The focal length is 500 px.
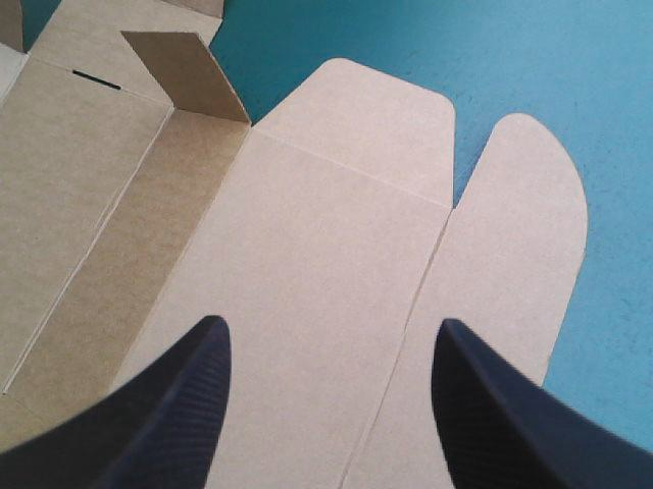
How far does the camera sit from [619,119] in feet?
1.357

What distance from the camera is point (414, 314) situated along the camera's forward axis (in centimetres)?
38.7

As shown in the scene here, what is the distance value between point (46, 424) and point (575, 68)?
1.705ft

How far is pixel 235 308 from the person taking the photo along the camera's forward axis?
0.407m

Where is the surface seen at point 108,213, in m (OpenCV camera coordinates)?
(-0.192, -0.007, 0.451)

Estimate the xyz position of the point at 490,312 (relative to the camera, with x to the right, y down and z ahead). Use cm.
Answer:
(12.4, 6.9, 38.0)

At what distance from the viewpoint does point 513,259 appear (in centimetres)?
39.0

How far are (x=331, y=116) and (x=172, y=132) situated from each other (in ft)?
0.486

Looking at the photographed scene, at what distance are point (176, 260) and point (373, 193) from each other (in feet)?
0.580

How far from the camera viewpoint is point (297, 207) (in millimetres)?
429

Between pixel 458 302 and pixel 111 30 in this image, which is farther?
pixel 111 30

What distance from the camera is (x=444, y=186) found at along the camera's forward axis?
418 mm

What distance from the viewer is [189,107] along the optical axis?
46.8cm

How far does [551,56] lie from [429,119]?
11.9cm

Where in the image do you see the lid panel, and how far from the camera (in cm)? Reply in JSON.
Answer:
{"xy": [307, 286], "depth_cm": 40.4}

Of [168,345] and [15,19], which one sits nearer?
[168,345]

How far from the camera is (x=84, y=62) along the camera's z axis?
20.08 inches
